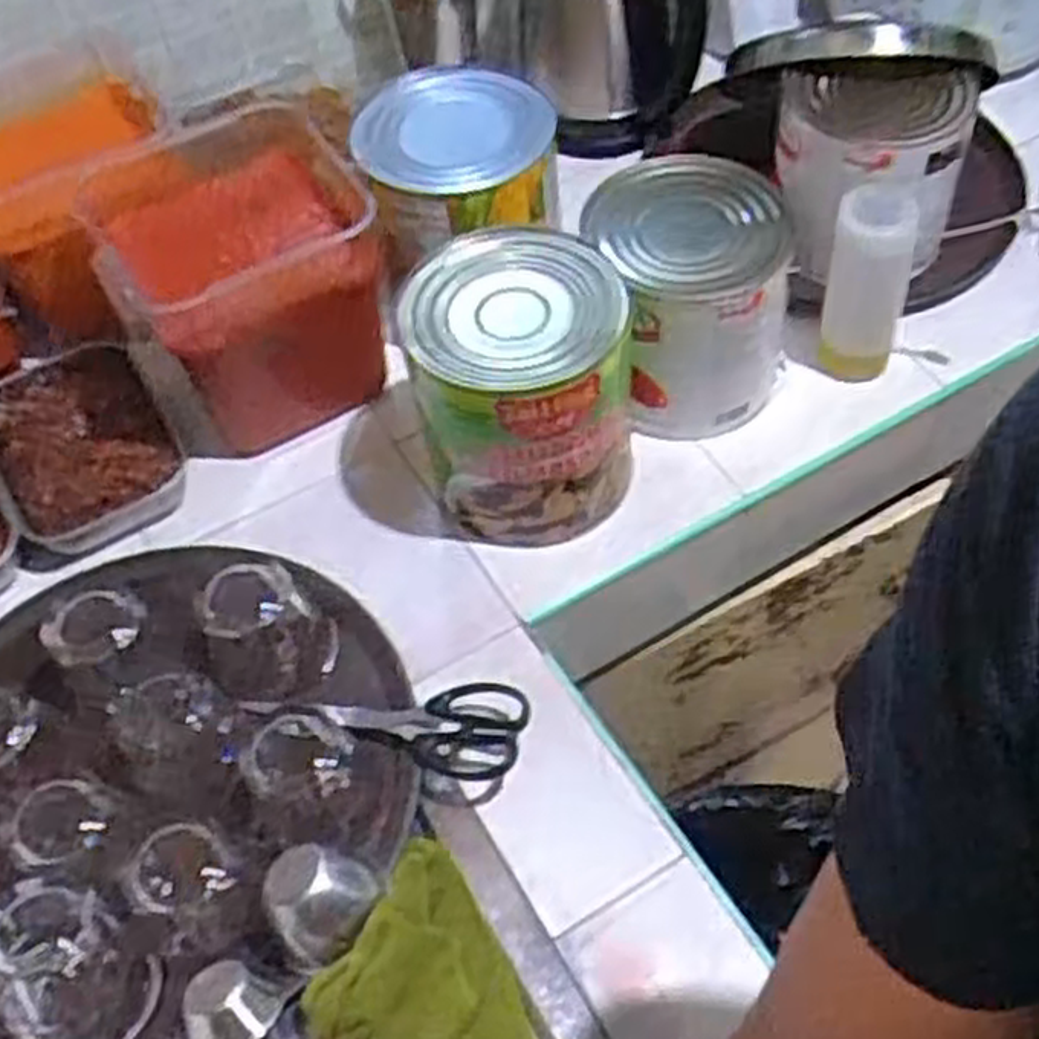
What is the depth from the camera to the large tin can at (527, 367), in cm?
83.3
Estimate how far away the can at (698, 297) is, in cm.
89.6
